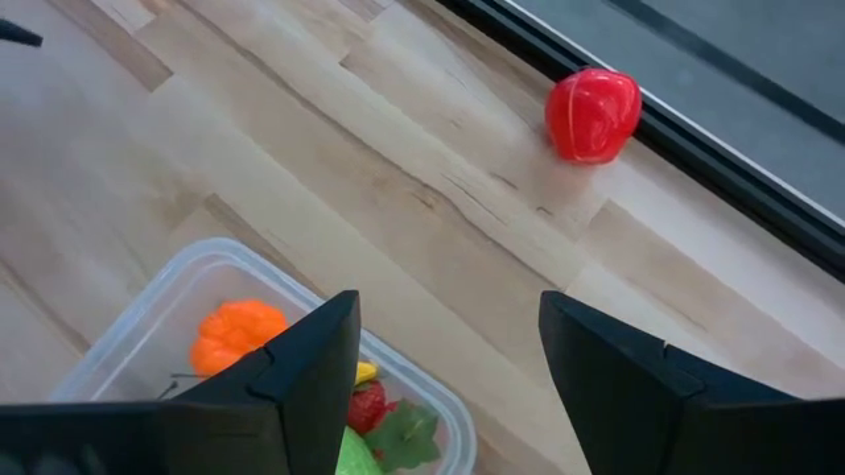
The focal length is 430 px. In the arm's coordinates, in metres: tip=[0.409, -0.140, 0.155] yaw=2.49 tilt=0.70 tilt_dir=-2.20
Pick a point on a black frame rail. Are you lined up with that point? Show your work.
Black frame rail: pixel (799, 224)
Going straight down, the gripper lands at: (443, 354)
Error right in the image ≈ 0.232 m
Error up in the image ≈ 0.081 m
Image right, in the arm's axes = (cos(yaw), sin(yaw)) = (cos(2.49), sin(2.49)) = (-0.795, 0.606)
Image up, in the arm's axes = (-sin(yaw), cos(yaw)) = (-0.606, -0.795)
Move = error right * image right + error up * image up = 0.232 * (-0.795, 0.606) + 0.081 * (-0.606, -0.795) = (-0.234, 0.076) m
New position = tip + move = (0.409, -0.140) + (-0.234, 0.076) = (0.175, -0.064) m
Distance to move = sqrt((-0.234)^2 + 0.076^2) = 0.246 m
Lined up (within 0.02 m)? 0.246 >= 0.02, so no
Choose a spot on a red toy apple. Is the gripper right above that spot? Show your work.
Red toy apple: pixel (594, 104)
Going straight down, the gripper lands at: (443, 354)
Error right in the image ≈ 0.093 m
Error up in the image ≈ 0.147 m
Image right, in the arm's axes = (cos(yaw), sin(yaw)) = (cos(2.49), sin(2.49)) = (-0.795, 0.606)
Image up, in the arm's axes = (-sin(yaw), cos(yaw)) = (-0.606, -0.795)
Move = error right * image right + error up * image up = 0.093 * (-0.795, 0.606) + 0.147 * (-0.606, -0.795) = (-0.163, -0.061) m
New position = tip + move = (0.409, -0.140) + (-0.163, -0.061) = (0.246, -0.201) m
Distance to move = sqrt((-0.163)^2 + (-0.061)^2) = 0.174 m
Lined up (within 0.02 m)? 0.174 >= 0.02, so no
